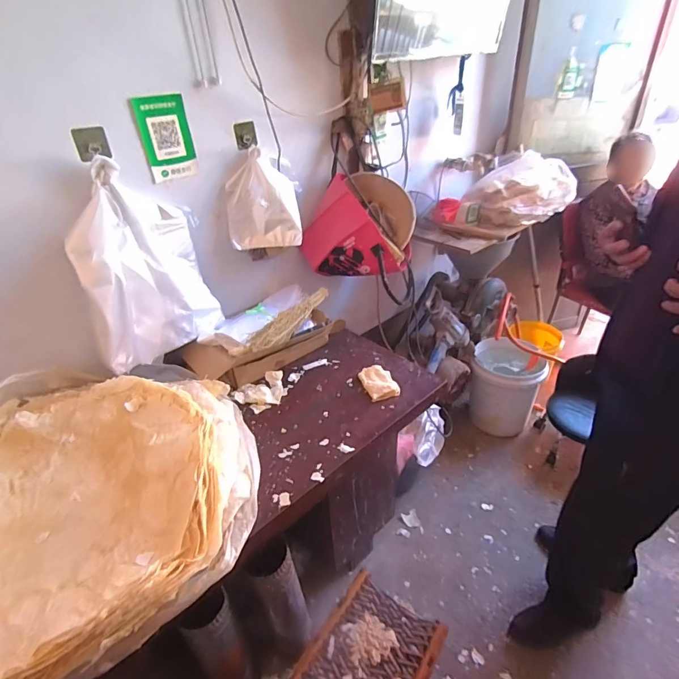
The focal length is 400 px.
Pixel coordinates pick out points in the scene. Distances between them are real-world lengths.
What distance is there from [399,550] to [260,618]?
523 millimetres

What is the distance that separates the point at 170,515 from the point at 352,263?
2.903 feet

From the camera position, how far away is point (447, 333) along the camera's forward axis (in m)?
1.623

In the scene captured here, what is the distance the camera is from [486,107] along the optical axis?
1.774 metres

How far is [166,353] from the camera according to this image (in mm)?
1054

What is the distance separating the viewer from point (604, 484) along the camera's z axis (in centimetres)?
94.6

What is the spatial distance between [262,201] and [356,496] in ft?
2.868

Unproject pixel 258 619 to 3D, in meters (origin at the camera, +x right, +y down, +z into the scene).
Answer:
(-0.237, 0.816, 1.180)

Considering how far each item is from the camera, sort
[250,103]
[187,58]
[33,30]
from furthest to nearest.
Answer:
[250,103], [187,58], [33,30]

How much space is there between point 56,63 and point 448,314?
135.6cm

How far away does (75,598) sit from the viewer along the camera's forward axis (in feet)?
1.842

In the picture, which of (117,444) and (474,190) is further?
(474,190)

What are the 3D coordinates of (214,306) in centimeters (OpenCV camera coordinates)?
(-34.8, -9.1, 112.5)

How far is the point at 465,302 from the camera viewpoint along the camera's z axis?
1709mm

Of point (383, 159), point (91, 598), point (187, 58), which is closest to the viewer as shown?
point (91, 598)

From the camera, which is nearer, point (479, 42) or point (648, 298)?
point (648, 298)

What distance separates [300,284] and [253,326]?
0.313 m

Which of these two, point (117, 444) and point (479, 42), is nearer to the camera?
point (117, 444)

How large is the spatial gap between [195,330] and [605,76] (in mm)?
2089

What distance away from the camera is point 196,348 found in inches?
43.25

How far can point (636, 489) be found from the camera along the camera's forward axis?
34.72 inches

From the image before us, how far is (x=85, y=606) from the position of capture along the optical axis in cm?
54.1

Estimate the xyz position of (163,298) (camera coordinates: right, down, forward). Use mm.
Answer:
(-415, -95, 953)
